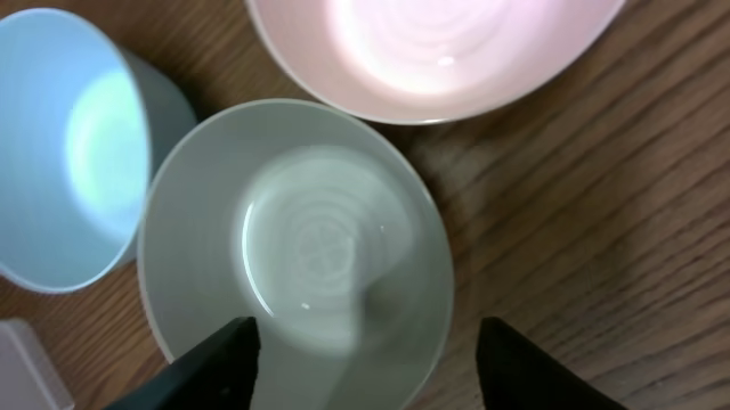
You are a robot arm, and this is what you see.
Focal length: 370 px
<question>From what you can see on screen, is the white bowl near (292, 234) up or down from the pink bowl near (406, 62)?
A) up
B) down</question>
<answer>B</answer>
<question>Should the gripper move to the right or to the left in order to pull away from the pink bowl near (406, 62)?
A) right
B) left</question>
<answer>B</answer>
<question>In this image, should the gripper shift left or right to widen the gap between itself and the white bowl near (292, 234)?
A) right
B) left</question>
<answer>A</answer>
